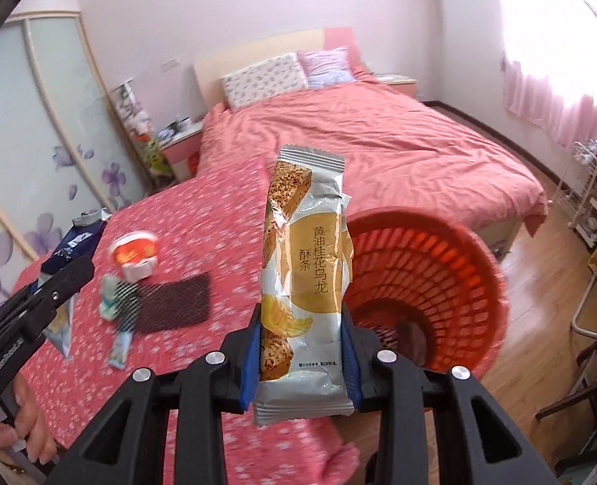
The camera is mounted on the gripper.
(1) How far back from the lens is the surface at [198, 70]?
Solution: 63.7 inches
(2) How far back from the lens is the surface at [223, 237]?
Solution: 14.2 inches
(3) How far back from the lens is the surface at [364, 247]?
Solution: 14.8 inches
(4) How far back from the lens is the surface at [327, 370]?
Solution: 3.4 inches
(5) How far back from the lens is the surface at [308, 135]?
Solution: 45.4 inches
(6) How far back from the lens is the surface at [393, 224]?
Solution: 13.7 inches
